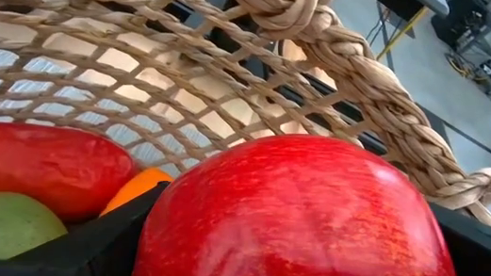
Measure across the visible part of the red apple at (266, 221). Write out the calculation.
Physical size ≈ 6.8 cm
Opposite edges: (146, 221), (435, 221)
Size in the image = 435 − 146 = 289 px
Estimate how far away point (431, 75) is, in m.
3.230
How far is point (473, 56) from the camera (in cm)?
395.5
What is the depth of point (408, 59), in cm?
320.6
